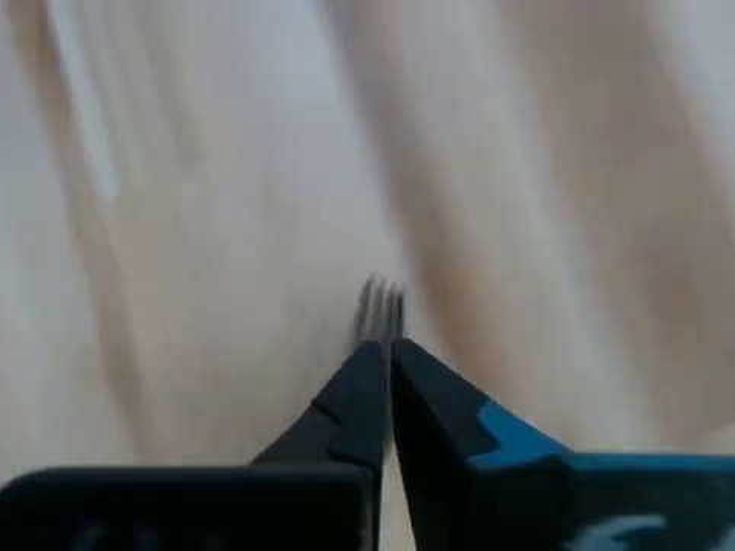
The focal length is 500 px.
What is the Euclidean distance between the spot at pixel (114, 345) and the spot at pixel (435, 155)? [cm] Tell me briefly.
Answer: Close to 11.0 cm.
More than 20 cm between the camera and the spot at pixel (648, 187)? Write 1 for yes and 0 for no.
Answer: 0
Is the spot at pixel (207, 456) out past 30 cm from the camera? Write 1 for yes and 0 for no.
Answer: 0
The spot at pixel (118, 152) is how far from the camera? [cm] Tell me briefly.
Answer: About 14.9 cm from the camera.
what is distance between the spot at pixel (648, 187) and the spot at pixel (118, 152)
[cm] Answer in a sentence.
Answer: It's about 15.1 cm.
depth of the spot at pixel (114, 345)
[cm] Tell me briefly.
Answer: Approximately 14.6 cm.
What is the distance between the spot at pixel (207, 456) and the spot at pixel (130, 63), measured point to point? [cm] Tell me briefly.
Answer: ~12.2 cm
